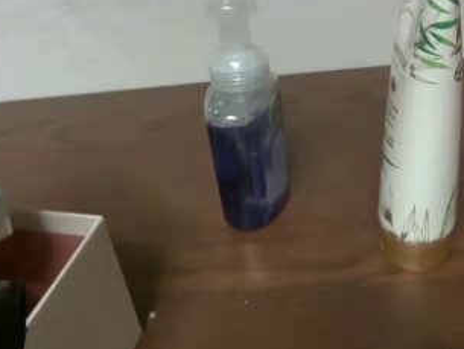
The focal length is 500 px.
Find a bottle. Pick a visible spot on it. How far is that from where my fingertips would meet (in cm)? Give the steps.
Where the fingertips would meet: at (263, 325), depth: about 9.5 cm
Bottle: at (244, 108), depth: about 32.6 cm
Forward = object depth - fingertip depth = 32.6 - 9.5 = 23.1 cm
Right of the fingertips: about -1.3 cm
Down from the fingertips: about -5.8 cm
Total distance = sqrt(forward^2 + right^2 + down^2) = sqrt(23.1^2 + (-1.3)^2 + (-5.8)^2) = 23.9 cm
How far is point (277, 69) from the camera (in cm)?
59.4
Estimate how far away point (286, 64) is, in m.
0.59
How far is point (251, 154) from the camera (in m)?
0.34
